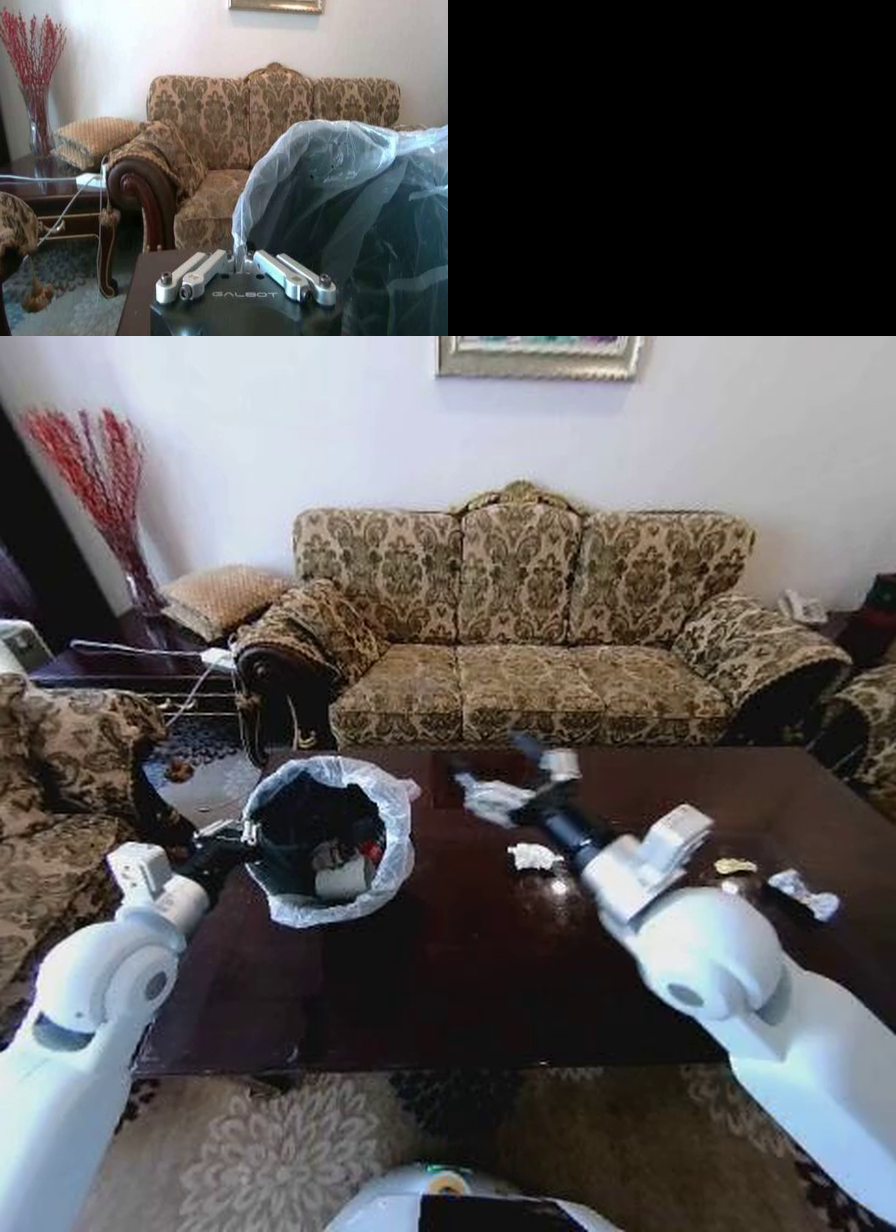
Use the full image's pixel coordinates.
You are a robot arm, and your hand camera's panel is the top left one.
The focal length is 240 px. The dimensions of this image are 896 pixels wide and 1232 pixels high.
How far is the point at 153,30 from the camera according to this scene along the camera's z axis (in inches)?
76.74

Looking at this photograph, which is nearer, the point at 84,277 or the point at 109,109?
the point at 84,277

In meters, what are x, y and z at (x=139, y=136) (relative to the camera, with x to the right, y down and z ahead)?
(-0.502, -0.143, 1.400)

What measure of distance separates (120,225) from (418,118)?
9.470 feet

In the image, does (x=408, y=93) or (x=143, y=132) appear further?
(x=408, y=93)

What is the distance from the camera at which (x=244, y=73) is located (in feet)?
6.960

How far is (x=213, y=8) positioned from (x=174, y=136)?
107.5 centimetres

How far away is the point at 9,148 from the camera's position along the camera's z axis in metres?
1.945

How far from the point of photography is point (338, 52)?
220.7cm

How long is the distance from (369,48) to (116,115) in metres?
2.384

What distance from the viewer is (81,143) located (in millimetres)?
1484

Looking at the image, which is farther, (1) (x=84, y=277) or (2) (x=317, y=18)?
(2) (x=317, y=18)

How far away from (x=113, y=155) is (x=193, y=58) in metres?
1.043

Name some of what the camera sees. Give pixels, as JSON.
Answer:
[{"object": "bag", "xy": [330, 203]}]

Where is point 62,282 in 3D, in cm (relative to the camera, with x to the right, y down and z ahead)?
(-101.5, 53.9, 146.4)

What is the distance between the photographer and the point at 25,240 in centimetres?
81.0

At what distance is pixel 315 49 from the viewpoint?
217.4cm

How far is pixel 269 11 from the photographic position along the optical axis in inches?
81.42
